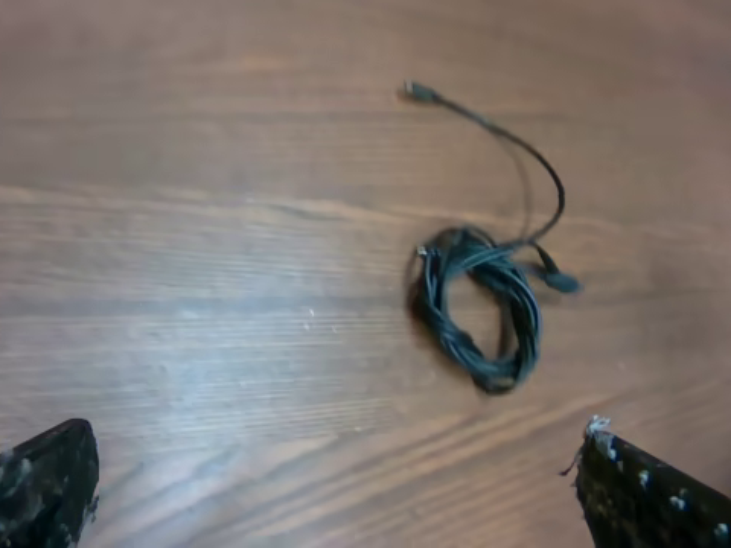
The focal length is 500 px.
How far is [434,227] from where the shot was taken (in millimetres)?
399

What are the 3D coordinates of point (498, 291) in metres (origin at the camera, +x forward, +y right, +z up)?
(0.400, 0.106, -0.014)

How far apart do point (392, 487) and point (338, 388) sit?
0.071 metres

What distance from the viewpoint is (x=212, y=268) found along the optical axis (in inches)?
12.23

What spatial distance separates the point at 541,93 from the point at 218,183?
0.360 meters

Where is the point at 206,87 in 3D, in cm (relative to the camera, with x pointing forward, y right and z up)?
(35.0, -11.4, 13.4)

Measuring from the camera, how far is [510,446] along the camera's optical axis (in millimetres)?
366

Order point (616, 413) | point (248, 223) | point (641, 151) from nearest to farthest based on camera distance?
point (248, 223) < point (616, 413) < point (641, 151)

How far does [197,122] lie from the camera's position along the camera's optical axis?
13.31 inches

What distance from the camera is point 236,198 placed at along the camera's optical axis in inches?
13.12

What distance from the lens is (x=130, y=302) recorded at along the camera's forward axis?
0.283 meters

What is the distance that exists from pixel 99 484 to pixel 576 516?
327mm

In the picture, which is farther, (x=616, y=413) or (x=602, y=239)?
(x=602, y=239)

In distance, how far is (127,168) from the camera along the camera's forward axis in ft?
1.007

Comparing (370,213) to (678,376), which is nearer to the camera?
(370,213)

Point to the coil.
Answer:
(480,305)

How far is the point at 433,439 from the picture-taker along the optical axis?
34.1cm

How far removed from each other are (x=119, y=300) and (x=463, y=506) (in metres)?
0.258
